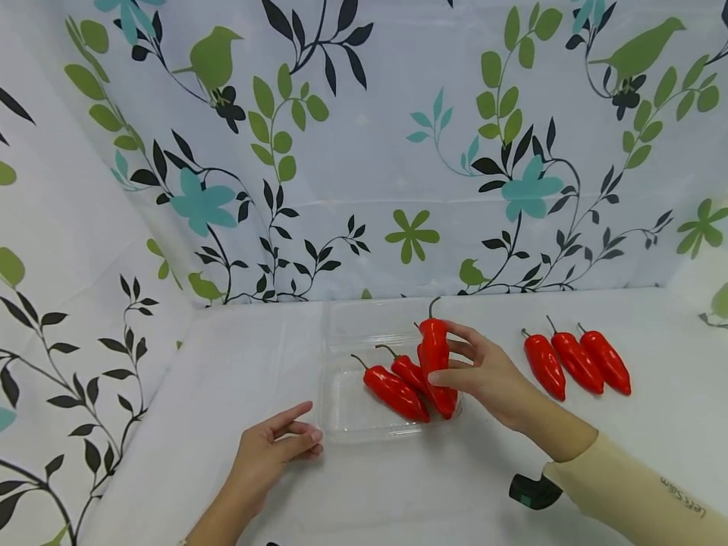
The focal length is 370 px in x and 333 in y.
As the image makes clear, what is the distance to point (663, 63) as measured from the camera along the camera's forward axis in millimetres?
468

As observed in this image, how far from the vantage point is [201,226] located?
2.178 feet

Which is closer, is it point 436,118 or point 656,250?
point 436,118

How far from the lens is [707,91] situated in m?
0.486

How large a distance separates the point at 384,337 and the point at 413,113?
17.32 inches

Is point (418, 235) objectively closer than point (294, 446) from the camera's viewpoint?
No

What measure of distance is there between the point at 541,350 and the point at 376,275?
34.6 centimetres

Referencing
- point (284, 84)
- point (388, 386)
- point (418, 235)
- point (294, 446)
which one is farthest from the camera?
point (418, 235)

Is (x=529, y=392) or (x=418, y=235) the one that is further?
(x=418, y=235)

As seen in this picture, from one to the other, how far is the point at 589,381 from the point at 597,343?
3.26 inches

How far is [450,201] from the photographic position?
2.042 ft

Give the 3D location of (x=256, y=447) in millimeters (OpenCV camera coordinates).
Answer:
(-125, 230, 448)

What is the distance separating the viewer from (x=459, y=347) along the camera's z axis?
1.560 feet

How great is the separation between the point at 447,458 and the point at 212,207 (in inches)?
22.54

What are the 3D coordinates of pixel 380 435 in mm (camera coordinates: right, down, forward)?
(25, 263, 534)

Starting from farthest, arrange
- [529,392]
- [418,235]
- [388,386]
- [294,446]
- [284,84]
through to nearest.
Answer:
[418,235], [388,386], [284,84], [294,446], [529,392]

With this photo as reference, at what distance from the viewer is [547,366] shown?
574 millimetres

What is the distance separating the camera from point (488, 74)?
48.5 cm

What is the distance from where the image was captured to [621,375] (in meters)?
0.555

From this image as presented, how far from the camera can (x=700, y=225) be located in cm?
64.2

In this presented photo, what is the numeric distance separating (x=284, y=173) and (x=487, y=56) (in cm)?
34.6

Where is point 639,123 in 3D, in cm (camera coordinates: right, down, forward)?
(42.1, -25.3, 52.2)

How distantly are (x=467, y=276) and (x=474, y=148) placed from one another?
287mm
